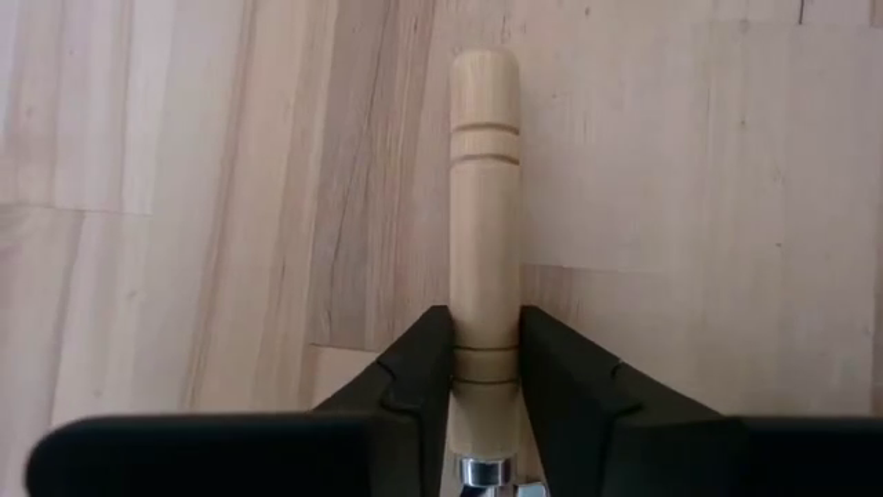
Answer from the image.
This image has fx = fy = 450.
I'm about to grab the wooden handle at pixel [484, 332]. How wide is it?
1.5 centimetres
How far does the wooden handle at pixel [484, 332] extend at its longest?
9.1 centimetres
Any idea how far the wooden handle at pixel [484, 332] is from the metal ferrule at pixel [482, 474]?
3.1 centimetres
